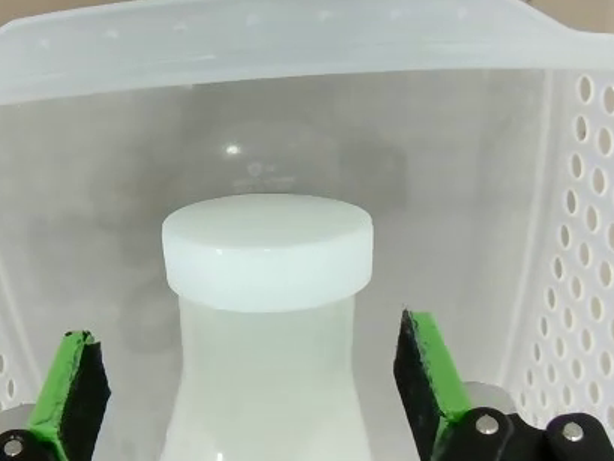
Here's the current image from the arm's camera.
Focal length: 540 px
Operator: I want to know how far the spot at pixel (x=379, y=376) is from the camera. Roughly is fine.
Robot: 203 mm
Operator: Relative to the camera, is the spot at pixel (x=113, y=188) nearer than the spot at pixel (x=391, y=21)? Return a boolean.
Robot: false
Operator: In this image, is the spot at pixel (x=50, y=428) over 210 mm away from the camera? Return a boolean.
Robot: false
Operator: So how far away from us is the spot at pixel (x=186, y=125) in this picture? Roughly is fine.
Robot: 150 mm
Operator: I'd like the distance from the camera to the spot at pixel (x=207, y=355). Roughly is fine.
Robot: 127 mm
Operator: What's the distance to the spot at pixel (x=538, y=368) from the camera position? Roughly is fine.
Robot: 189 mm
